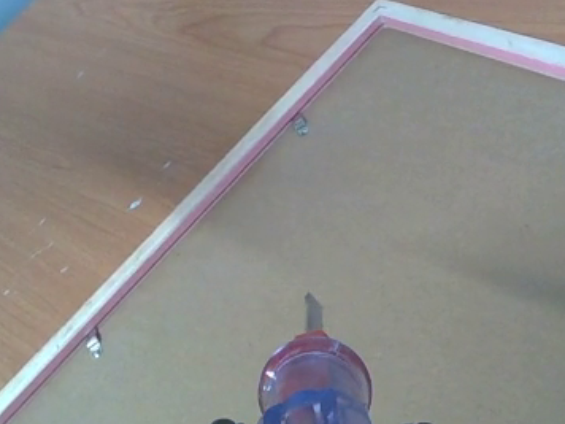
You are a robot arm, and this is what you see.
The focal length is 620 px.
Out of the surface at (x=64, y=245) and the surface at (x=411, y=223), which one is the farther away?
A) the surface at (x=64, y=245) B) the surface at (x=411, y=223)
A

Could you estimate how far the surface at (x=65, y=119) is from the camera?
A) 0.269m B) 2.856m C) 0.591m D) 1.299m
C

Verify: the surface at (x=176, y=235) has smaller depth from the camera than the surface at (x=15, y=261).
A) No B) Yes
B

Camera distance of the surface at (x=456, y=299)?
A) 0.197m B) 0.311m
B

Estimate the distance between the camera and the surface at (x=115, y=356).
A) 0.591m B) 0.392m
B

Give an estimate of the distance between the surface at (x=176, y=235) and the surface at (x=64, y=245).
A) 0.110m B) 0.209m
A

